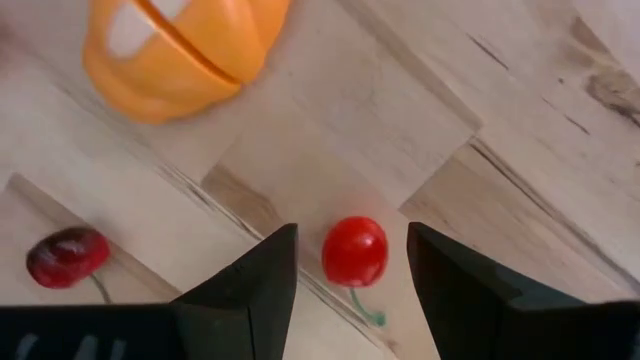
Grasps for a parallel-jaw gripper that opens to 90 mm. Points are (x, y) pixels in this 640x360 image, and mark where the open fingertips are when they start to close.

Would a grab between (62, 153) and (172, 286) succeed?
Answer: No

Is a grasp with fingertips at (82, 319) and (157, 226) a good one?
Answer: No

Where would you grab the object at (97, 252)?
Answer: [[46, 203], [118, 289]]

